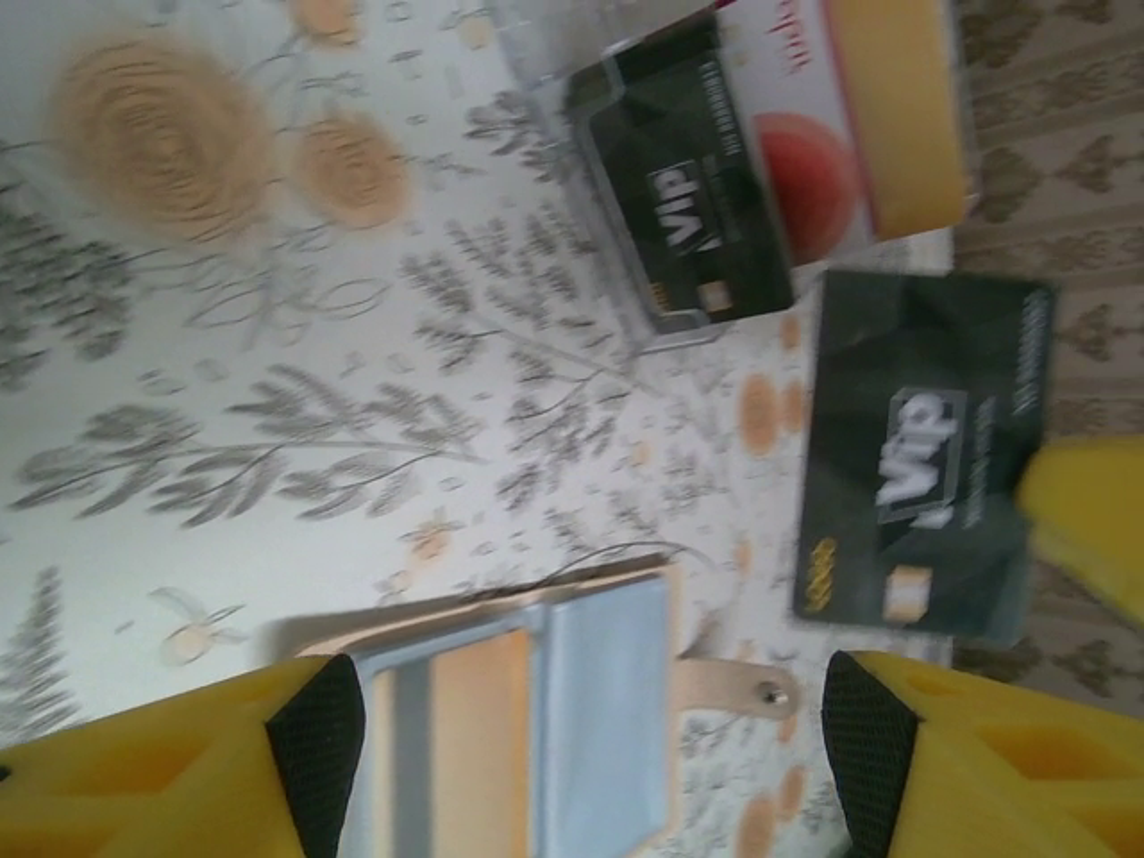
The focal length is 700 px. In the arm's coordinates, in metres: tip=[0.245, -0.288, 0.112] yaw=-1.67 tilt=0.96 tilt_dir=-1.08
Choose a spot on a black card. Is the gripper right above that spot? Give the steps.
Black card: at (921, 456)
Spot straight below the gripper: (261, 592)
Offset right in the picture ≈ 0.101 m
Offset up in the picture ≈ 0.029 m
Picture right, in the arm's axes = (cos(yaw), sin(yaw)) = (cos(-1.67), sin(-1.67)) = (-0.099, -0.995)
Picture up, in the arm's axes = (-sin(yaw), cos(yaw)) = (0.995, -0.099)
Move = offset right × picture right + offset up × picture up = 0.101 × (-0.099, -0.995) + 0.029 × (0.995, -0.099) = (0.019, -0.103) m
Target = tip + move = (0.245, -0.288) + (0.019, -0.103) = (0.264, -0.391) m
Distance to move = √(0.019² + (-0.103)²) = 0.105 m
Lined up (within 0.02 m)? 0.105 ≥ 0.02, so no
